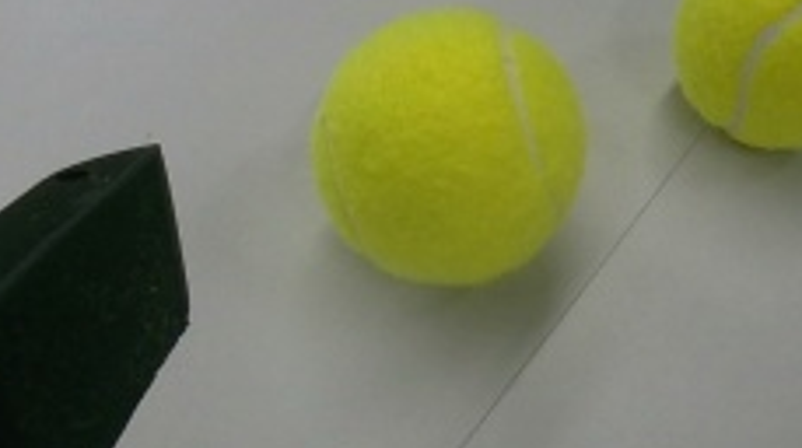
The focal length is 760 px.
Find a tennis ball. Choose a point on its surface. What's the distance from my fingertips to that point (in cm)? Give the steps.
Where the fingertips would meet: at (519, 212), depth ≈ 10.8 cm
Tennis ball: at (446, 131), depth ≈ 15.9 cm
Forward = object depth − fingertip depth = 15.9 − 10.8 = 5.1 cm
Right of the fingertips ≈ -1.3 cm
Down from the fingertips ≈ -1.9 cm
Distance = √(forward² + right² + down²) = √(5.1² + (-1.3)² + (-1.9)²) = 5.6 cm
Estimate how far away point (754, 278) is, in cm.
21.5
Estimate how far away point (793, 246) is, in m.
0.22
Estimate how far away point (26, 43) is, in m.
0.24
